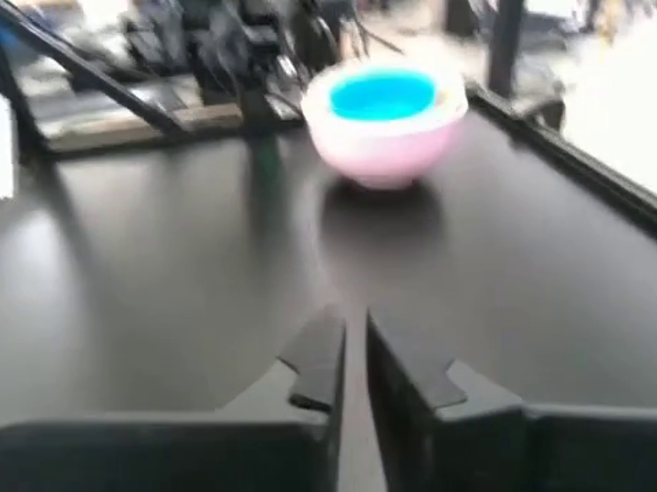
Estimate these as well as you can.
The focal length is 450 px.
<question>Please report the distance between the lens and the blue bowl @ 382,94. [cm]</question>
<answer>about 56.9 centimetres</answer>
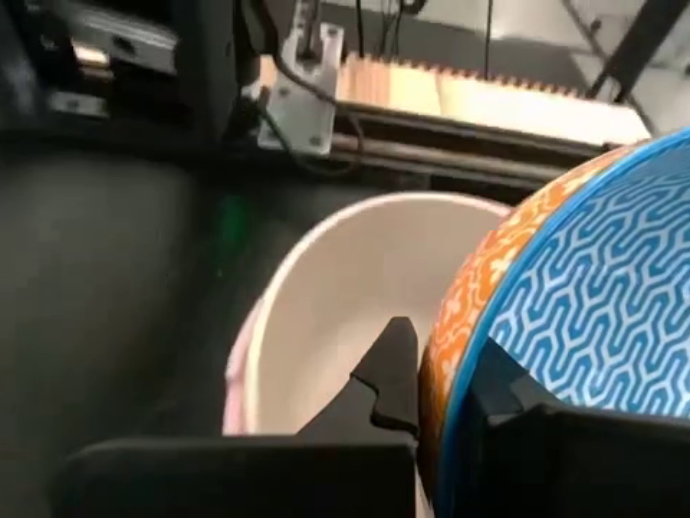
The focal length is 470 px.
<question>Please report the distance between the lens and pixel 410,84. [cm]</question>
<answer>about 44.6 centimetres</answer>
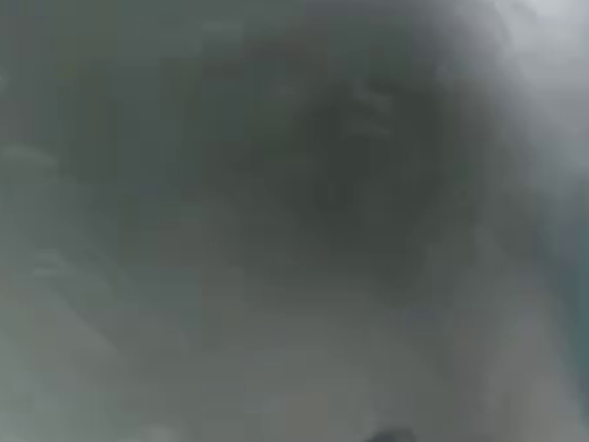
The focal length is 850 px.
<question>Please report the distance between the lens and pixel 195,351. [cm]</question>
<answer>about 13.0 centimetres</answer>
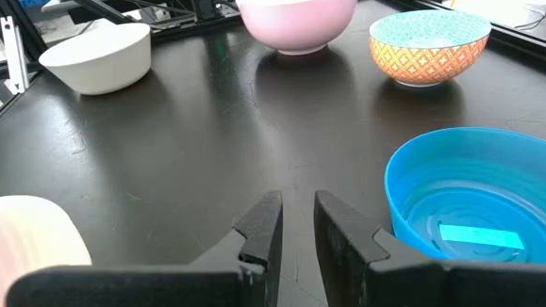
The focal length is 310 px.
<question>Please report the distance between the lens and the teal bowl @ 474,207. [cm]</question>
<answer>about 20.4 centimetres</answer>
